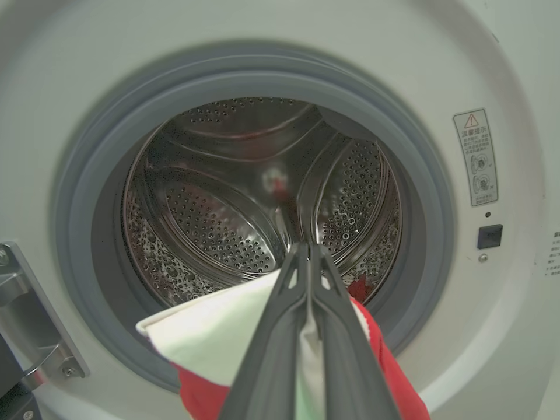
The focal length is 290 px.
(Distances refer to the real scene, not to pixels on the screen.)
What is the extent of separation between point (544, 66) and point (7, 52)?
334mm

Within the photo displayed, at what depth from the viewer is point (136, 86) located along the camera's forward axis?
0.186m

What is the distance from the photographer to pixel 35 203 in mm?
213

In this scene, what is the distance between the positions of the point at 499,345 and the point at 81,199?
380 mm

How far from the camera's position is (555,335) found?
25.0 cm

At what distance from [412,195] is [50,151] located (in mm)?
267

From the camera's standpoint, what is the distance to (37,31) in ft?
0.534

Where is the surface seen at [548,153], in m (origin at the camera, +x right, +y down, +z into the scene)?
(0.201, -0.043, 0.188)

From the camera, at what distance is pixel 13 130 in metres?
0.193

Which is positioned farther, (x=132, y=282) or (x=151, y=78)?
(x=132, y=282)

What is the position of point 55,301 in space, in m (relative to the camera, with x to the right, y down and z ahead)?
(-0.180, 0.074, 0.242)

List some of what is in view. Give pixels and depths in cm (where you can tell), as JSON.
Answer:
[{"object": "steel drum", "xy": [220, 199]}, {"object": "red-and-white garment", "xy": [214, 333]}, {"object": "grey gasket", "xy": [75, 192], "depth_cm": 21.0}]

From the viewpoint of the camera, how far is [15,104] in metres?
0.186

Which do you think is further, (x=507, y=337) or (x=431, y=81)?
(x=507, y=337)

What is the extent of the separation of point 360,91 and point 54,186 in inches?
8.72

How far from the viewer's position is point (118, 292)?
10.33 inches

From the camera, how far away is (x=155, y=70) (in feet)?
0.601

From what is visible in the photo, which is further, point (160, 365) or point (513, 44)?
point (160, 365)
